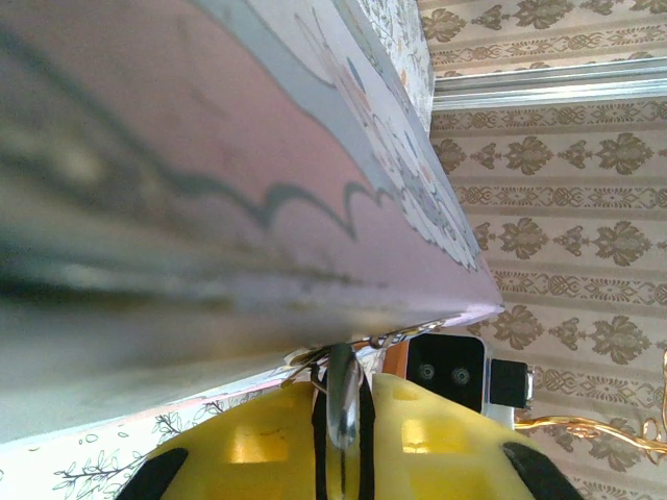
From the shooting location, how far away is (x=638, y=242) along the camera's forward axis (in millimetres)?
585

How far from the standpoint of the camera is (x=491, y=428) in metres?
0.067

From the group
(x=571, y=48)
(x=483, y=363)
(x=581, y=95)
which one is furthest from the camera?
(x=581, y=95)

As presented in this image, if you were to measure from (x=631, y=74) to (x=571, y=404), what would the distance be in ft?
1.647

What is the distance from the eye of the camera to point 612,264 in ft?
1.939

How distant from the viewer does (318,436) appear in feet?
0.218

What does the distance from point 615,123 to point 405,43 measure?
0.375 metres

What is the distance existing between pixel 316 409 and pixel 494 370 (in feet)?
0.535

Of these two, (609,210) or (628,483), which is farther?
(609,210)

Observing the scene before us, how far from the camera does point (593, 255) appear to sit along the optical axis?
0.602 m

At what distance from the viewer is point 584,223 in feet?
2.021

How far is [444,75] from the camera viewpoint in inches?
27.97

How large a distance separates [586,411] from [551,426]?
5.1 cm

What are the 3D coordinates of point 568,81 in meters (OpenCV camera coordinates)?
(0.372, -0.271, 0.645)

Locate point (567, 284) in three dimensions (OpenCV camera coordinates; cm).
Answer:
(34.7, 5.2, 60.7)

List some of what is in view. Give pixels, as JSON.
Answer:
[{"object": "padlock", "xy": [344, 401]}]

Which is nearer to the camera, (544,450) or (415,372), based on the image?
(415,372)

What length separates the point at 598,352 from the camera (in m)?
0.574
